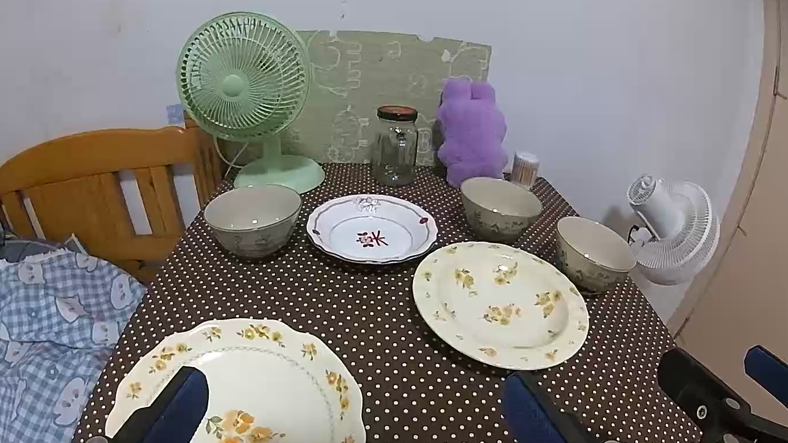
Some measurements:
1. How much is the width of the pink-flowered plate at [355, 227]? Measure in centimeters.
17.1
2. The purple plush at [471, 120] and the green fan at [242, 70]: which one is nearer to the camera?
green fan
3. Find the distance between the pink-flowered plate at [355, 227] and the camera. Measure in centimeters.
50.4
